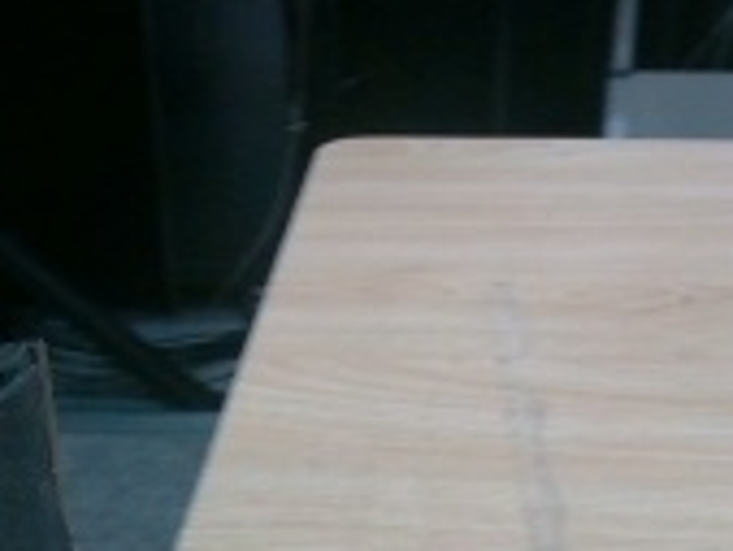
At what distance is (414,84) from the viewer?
5.950 ft

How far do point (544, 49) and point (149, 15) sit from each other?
2.450 feet

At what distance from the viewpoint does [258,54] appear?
1436mm

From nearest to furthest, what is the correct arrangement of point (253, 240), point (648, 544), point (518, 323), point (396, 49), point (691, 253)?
1. point (648, 544)
2. point (518, 323)
3. point (691, 253)
4. point (253, 240)
5. point (396, 49)

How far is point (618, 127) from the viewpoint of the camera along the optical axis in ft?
5.71

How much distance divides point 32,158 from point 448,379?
1316 millimetres

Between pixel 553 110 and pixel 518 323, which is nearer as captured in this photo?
pixel 518 323

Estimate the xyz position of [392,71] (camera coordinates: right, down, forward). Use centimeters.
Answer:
(5.2, -37.9, 180.4)

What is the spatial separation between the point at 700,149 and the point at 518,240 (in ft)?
0.55

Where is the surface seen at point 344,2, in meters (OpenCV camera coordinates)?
(-0.036, -0.493, 1.759)

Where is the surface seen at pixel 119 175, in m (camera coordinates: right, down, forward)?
(-0.374, -0.149, 1.476)

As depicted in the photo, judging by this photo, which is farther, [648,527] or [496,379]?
[496,379]

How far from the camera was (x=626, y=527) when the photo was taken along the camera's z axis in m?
0.21

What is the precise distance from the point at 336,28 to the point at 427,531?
1640mm

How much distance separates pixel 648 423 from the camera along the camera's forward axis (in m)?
0.25

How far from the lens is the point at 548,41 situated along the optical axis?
5.835 feet

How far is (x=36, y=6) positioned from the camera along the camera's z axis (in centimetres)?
137.9

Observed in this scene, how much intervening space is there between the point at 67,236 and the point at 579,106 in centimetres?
96.8

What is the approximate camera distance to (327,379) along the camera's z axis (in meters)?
0.28

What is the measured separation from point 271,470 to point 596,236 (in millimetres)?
192

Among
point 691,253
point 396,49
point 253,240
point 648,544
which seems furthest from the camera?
point 396,49

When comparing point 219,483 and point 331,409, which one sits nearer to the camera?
point 219,483

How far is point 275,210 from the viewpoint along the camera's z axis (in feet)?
5.00
